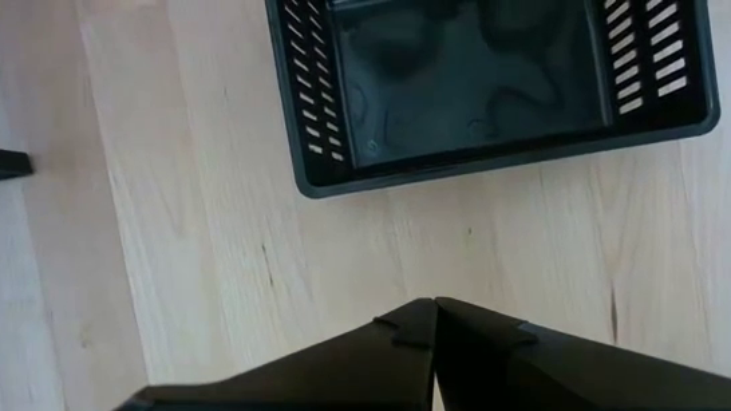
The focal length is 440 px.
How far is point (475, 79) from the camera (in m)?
0.206
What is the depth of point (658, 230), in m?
0.207
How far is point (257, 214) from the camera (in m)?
0.219
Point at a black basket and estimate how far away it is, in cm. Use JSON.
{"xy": [483, 80], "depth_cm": 20.6}
